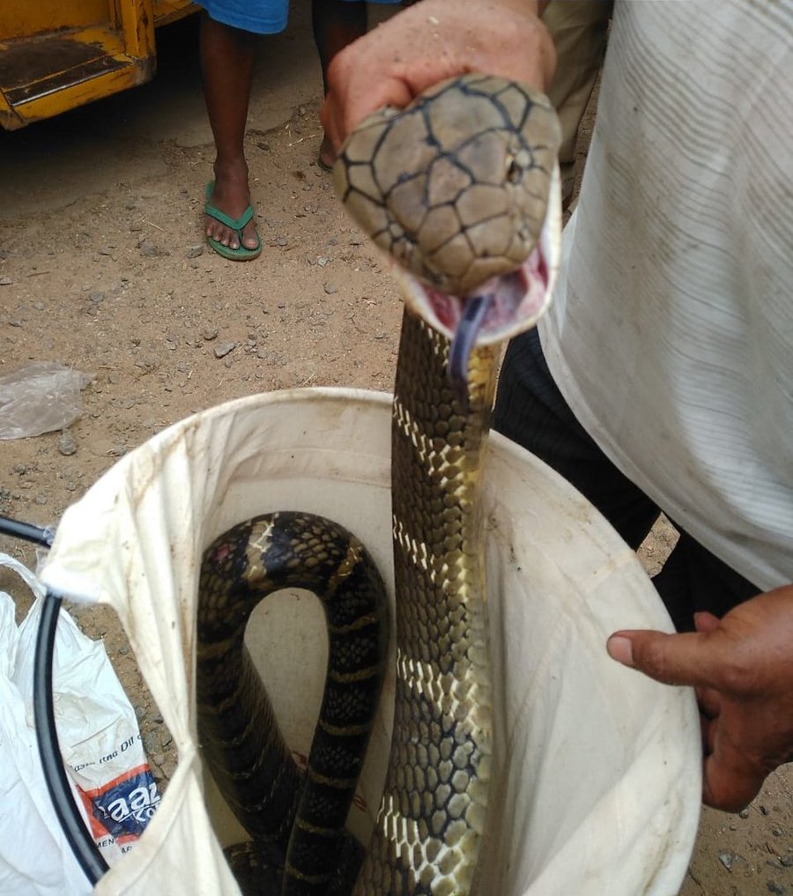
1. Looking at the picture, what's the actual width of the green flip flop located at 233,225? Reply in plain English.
In reality, the green flip flop located at 233,225 is 0.10 meters wide.
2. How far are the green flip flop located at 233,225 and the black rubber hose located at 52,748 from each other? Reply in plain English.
The green flip flop located at 233,225 and the black rubber hose located at 52,748 sit about 1.57 meters from each other.
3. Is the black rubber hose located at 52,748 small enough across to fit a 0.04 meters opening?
Yes.
